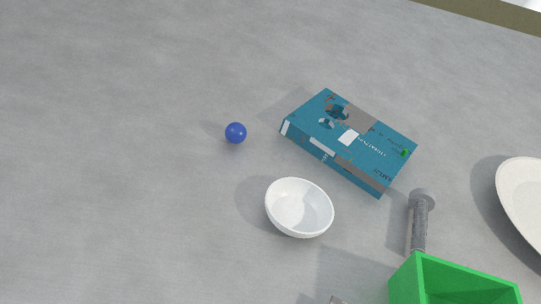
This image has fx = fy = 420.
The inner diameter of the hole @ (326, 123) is 22 millimetres.
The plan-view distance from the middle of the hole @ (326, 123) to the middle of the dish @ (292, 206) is 149 millimetres.
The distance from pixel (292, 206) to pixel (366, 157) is 124 millimetres.
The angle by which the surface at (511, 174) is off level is 26 deg.
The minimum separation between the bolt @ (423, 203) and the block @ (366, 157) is 25 millimetres.
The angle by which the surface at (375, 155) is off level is 0 deg.
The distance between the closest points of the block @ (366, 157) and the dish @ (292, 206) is 63 millimetres.
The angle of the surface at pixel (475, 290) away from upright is 0 deg.
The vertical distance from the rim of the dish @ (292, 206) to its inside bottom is 19 millimetres.
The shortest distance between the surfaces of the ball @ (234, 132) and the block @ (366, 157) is 55 millimetres.
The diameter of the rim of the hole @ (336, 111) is 36 millimetres.
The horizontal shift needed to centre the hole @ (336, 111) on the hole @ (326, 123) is 37 millimetres.
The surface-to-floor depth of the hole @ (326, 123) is 7 millimetres.
